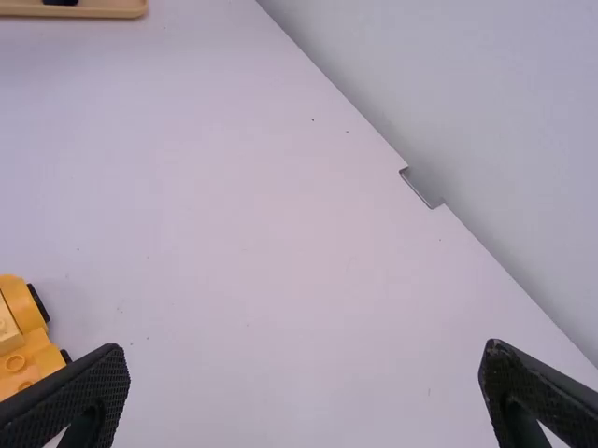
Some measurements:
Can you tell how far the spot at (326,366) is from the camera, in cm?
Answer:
28.3 cm.
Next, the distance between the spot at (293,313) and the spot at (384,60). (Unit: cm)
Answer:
36.9 cm.
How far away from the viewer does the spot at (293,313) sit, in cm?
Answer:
29.9 cm.
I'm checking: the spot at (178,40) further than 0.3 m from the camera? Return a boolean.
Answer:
True
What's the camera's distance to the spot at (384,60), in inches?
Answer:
19.2 in.
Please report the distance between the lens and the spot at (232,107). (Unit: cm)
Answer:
41.5 cm.
